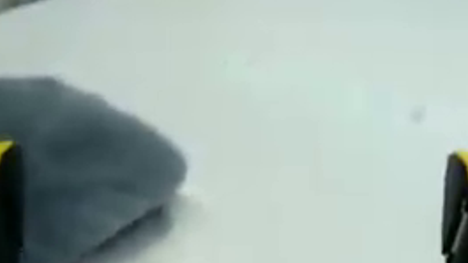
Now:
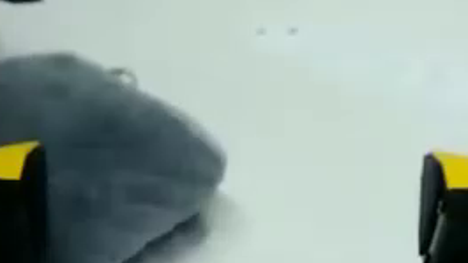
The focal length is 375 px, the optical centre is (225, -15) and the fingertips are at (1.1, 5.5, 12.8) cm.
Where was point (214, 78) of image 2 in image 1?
[177, 101]
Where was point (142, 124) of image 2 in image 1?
[111, 129]
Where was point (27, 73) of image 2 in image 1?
[1, 90]
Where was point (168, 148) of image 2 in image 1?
[138, 148]
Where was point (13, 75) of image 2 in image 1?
out of view
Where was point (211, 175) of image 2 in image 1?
[175, 171]
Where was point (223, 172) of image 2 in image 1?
[186, 173]
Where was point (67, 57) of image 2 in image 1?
[41, 78]
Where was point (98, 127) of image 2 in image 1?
[69, 131]
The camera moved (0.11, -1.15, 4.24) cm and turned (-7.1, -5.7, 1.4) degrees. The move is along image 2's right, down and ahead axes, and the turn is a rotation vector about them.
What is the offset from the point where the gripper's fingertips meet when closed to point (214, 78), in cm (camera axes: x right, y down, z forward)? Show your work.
In image 1: (177, 101)
Lens distortion: too large to triangulate
Depth ≈ 32.7 cm
Right of the camera ≈ -0.9 cm
Down from the camera ≈ 8.3 cm
Offset = (right, down, depth) - fingertips = (-0.9, 8.3, 32.7) - (1.1, 5.5, 12.8) = (-2.0, 2.8, 19.9) cm
If I closed now, would that point be between the fingertips? no
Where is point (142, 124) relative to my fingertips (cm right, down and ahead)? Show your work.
In image 1: (111, 129)
Lens distortion: too large to triangulate
Depth ≈ 20.1 cm
Right of the camera ≈ -4.8 cm
Down from the camera ≈ 7.9 cm
Offset = (right, down, depth) - fingertips = (-4.8, 7.9, 20.1) - (1.1, 5.5, 12.8) = (-5.9, 2.4, 7.3) cm
If I closed now, would that point be between the fingertips? no
